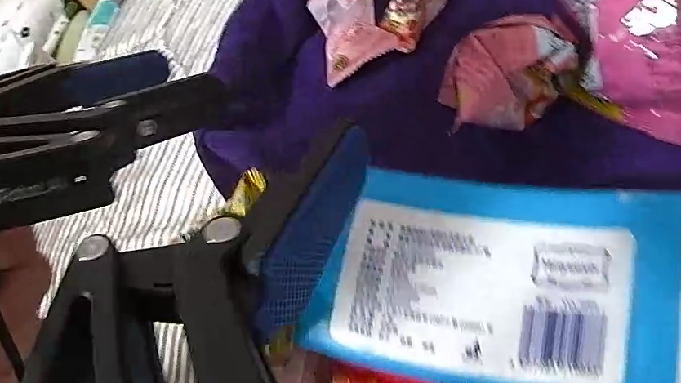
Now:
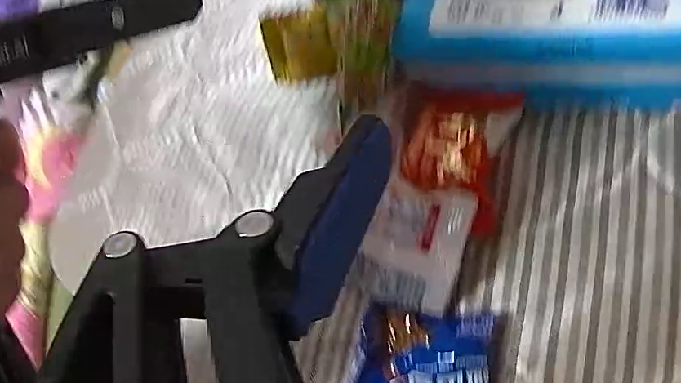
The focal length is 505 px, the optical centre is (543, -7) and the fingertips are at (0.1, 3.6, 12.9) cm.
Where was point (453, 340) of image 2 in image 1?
out of view
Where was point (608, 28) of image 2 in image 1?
[532, 380]
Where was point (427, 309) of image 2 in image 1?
out of view
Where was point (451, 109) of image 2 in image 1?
out of view
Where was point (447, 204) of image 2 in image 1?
out of view
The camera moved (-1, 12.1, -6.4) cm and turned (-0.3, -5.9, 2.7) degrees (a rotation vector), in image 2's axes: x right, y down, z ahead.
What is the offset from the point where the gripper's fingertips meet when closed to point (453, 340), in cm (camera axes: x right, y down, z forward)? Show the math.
Same point in image 1: out of view, so can't triangulate
Depth: about 16.8 cm
Right of the camera: about -3.7 cm
Down from the camera: about 14.2 cm
From the fingertips = (right, down, depth) - fingertips = (-3.7, 14.2, 16.8) - (0.1, 3.6, 12.9) = (-3.8, 10.6, 3.9) cm
Would the fingertips close on that exact spot? no
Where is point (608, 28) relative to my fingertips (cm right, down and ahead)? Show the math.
Same point in image 1: (532, 380)
Lens distortion: too large to triangulate
Depth: about 20.4 cm
Right of the camera = (x - centre x) * depth / focal length = (608 - 543) * 20.4 / 505 = 2.6 cm
Down from the camera = (y - centre y) * depth / focal length = (28 - (-7)) * 20.4 / 505 = 1.4 cm
From the fingertips = (right, down, depth) - fingertips = (2.6, 1.4, 20.4) - (0.1, 3.6, 12.9) = (2.5, -2.2, 7.5) cm
Would the fingertips close on that exact spot? no
